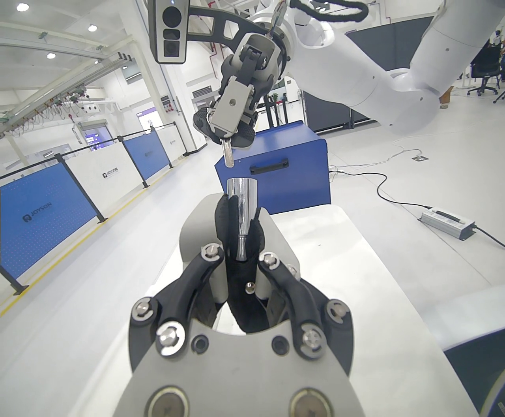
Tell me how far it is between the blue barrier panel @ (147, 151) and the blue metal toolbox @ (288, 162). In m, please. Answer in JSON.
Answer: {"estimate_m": 4.786}
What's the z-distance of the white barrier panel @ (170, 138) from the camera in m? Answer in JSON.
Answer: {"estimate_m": 5.623}
